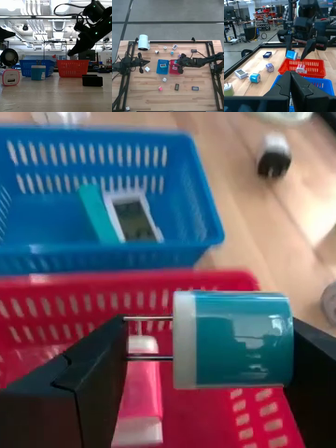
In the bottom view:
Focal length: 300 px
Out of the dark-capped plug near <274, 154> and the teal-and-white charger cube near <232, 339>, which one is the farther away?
the dark-capped plug
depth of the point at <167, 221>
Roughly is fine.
10 inches
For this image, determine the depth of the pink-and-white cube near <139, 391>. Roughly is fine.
5 inches
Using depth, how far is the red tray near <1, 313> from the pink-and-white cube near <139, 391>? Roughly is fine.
3 inches
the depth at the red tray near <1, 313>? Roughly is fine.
6 inches
